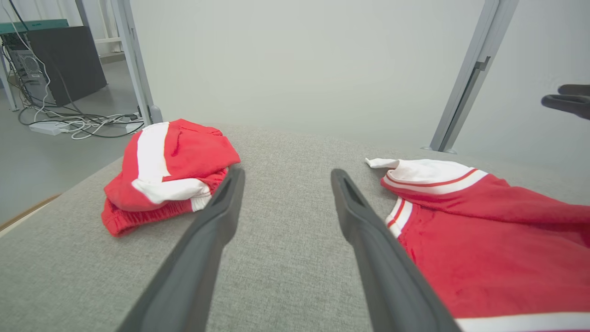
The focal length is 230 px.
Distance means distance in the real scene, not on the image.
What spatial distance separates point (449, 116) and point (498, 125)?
0.128 metres

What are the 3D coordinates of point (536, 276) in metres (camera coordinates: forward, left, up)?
(0.169, -0.195, -0.092)

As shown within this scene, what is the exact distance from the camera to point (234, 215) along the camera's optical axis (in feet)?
0.284

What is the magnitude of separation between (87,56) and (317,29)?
174.0 centimetres

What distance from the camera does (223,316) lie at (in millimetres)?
161

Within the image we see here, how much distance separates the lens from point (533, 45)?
0.484 m

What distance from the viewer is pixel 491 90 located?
55.5 cm

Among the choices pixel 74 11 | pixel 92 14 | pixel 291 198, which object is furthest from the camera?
pixel 92 14

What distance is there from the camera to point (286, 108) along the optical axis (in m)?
0.716

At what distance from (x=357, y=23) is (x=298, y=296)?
0.607 metres

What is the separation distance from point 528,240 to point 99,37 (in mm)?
3733

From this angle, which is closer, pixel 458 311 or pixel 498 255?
pixel 458 311

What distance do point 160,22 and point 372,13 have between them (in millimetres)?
617

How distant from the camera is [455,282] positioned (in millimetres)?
174

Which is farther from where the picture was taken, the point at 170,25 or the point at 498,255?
the point at 170,25

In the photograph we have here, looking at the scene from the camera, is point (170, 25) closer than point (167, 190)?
No

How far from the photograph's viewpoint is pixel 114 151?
0.993m

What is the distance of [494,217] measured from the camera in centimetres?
22.9

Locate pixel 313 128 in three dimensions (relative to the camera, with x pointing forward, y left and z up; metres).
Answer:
(0.728, -0.065, 0.108)

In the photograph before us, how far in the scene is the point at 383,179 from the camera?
258mm

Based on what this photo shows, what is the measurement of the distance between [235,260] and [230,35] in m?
0.648

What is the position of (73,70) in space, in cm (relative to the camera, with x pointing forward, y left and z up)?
(137.2, 140.8, 59.2)

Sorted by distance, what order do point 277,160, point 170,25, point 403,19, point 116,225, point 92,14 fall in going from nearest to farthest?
point 116,225
point 277,160
point 403,19
point 170,25
point 92,14
